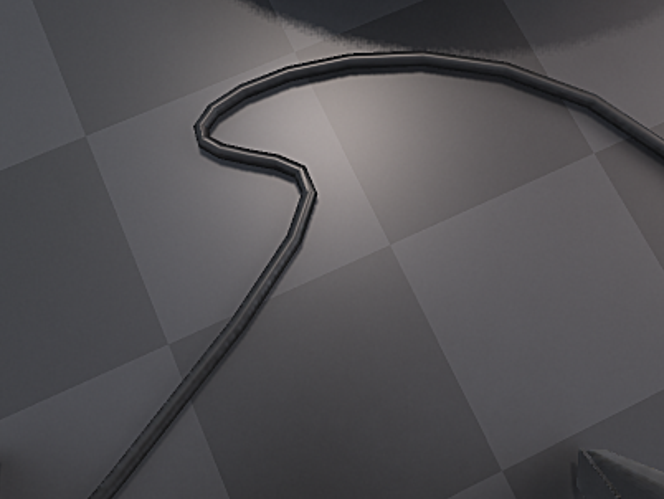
From the camera, how far is the point at x=456, y=296?
(A) 2.5 centimetres
(B) 11.7 centimetres
(C) 4.2 centimetres
(D) 7.0 centimetres
Answer: (B) 11.7 centimetres
the depth at the point at x=400, y=45?
(A) 5.4 centimetres
(B) 13.0 centimetres
(C) 8.3 centimetres
Answer: (B) 13.0 centimetres
Looking at this photo, what's the depth of the point at x=329, y=245?
(A) 12.0 centimetres
(B) 2.8 centimetres
(C) 5.8 centimetres
(D) 24.8 centimetres
Answer: (A) 12.0 centimetres
I'd like the distance from the camera to the point at x=279, y=42.
(A) 13.0 centimetres
(B) 26.9 centimetres
Answer: (A) 13.0 centimetres
Compute the depth of the point at x=253, y=55 in camera coordinates.
(A) 26.9 centimetres
(B) 56.0 centimetres
(C) 12.9 centimetres
(D) 116.5 centimetres
Answer: (C) 12.9 centimetres
